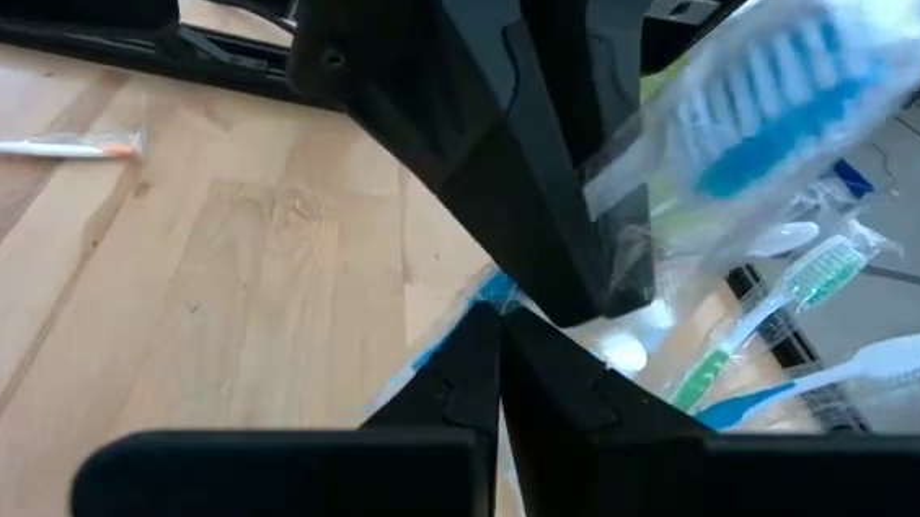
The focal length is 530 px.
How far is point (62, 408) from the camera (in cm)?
24.1
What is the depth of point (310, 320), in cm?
31.7
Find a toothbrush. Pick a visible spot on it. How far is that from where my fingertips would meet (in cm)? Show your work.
Where the fingertips would meet: pixel (496, 320), depth ~ 10.9 cm
Toothbrush: pixel (831, 263), depth ~ 20.3 cm
Forward = object depth - fingertip depth = 20.3 - 10.9 = 9.4 cm
Right of the fingertips ~ 13.9 cm
Down from the fingertips ~ -0.6 cm
Total distance = sqrt(forward**2 + right**2 + down**2) = sqrt(9.4**2 + 13.9**2 + (-0.6)**2) = 16.8 cm
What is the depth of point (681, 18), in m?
0.15
